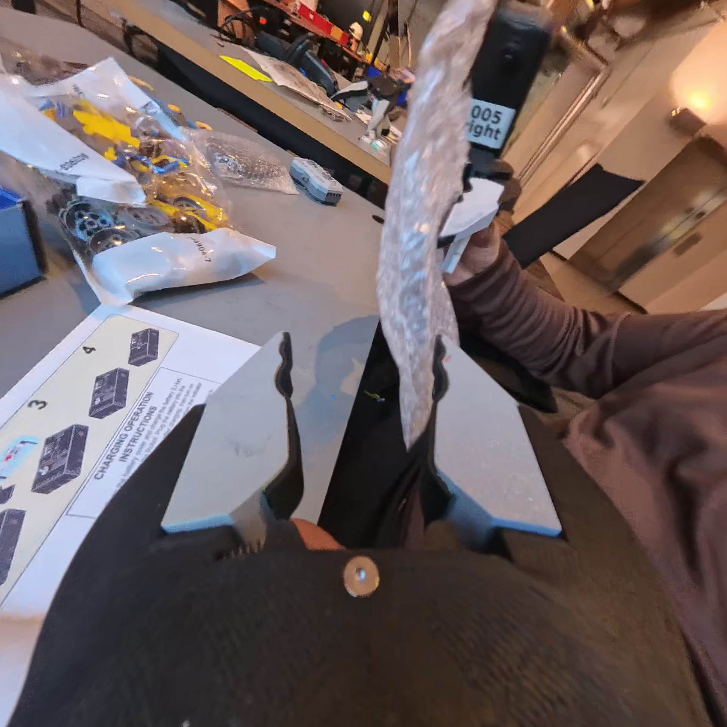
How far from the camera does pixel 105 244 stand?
236 mm

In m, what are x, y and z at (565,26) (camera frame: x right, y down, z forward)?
(3.252, -5.422, 4.911)

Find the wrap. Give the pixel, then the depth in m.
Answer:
[425,197], 0.117 m

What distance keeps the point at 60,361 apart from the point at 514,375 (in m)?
0.483

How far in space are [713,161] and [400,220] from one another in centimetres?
700.8

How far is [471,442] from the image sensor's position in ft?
0.256

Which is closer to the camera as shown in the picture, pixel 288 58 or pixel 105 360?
pixel 105 360

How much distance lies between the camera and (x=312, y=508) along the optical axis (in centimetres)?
20.7

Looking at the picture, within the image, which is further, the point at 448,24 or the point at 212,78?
the point at 212,78

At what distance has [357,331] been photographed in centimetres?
35.9

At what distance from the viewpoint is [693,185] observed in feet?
14.669

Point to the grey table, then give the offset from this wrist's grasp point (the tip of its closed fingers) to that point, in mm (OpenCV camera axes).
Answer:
(314, 251), offset (-69, -144, 283)

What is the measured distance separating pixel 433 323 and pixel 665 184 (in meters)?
6.918

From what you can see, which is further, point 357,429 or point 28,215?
point 357,429

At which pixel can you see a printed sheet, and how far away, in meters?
(98, 413), 0.184 meters

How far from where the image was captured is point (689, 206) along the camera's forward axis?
4566 millimetres

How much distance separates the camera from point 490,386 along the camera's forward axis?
98 millimetres

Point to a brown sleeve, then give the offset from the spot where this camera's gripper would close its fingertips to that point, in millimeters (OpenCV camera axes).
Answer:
(531, 326), offset (224, -34, 254)

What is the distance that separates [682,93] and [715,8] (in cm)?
78.2

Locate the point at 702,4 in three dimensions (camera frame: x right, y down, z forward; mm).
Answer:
(4102, -4340, 3690)

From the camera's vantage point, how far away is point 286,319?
31.7 cm

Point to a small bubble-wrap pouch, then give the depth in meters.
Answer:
[244, 161], 0.453 meters
